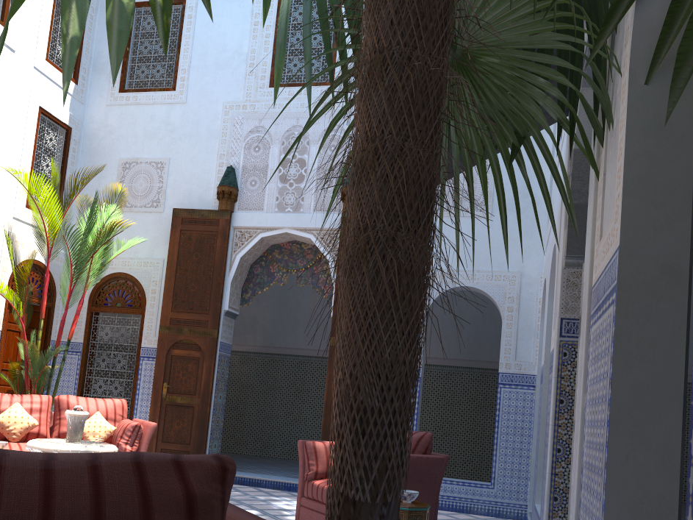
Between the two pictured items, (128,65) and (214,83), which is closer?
(214,83)

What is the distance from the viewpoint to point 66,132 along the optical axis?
6.70 meters

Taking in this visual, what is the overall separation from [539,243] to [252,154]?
9.19ft

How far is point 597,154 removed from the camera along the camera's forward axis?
2.04 metres

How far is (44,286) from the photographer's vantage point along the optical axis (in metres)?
5.38

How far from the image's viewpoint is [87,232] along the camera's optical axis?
5.29 meters

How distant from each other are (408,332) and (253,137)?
562 centimetres

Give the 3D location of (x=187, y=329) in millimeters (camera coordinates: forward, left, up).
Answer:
(5970, 1477, -648)

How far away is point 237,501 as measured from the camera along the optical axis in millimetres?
4679

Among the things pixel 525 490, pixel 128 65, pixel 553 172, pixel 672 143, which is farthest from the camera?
pixel 128 65

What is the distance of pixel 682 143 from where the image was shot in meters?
1.52

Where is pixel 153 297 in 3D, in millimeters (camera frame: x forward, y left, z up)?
(6248, 1867, -364)

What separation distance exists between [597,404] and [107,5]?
163 centimetres

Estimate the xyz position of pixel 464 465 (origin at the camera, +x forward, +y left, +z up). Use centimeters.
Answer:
(733, -140, -241)

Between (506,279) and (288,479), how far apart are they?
103 inches

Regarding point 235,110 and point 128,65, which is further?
point 128,65

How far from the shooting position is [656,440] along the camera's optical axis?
1.37m

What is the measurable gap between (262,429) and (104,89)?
4254 millimetres

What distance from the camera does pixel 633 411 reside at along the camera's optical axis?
139 centimetres

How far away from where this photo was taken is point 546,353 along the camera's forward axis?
4.27 meters

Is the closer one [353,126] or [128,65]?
[353,126]

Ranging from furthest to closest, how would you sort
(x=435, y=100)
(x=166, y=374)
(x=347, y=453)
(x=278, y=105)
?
(x=278, y=105) → (x=166, y=374) → (x=435, y=100) → (x=347, y=453)

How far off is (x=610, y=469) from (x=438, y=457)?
242cm
